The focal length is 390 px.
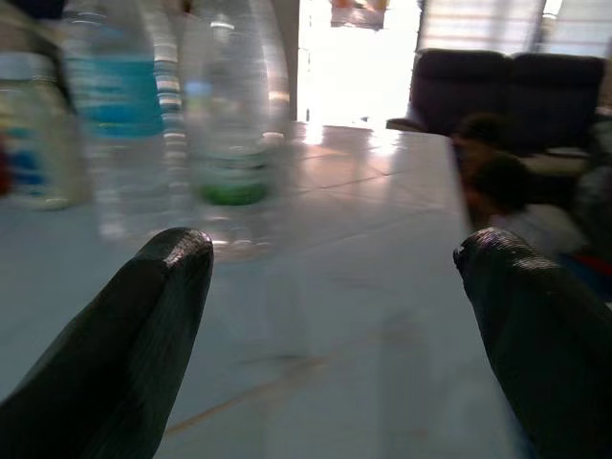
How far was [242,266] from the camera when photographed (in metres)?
0.294

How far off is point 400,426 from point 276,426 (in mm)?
58

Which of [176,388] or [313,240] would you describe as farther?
[313,240]

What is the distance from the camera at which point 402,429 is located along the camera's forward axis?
179 millimetres

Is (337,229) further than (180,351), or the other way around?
(337,229)

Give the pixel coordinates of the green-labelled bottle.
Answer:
[229, 125]

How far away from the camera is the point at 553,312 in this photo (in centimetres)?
6.7

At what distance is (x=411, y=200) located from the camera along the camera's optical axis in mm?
483

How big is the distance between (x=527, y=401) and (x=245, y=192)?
227 mm

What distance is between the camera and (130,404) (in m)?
0.059

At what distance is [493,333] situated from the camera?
82 mm

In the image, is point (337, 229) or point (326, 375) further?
point (337, 229)

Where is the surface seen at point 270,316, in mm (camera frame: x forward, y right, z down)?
(250, -23, 59)

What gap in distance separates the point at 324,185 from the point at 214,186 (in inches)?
10.07

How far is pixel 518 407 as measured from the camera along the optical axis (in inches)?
2.94

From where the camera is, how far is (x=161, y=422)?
0.230 feet

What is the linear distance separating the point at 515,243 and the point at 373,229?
302 millimetres

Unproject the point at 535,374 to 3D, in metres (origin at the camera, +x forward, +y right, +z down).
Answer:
(0.070, 0.041, 0.027)
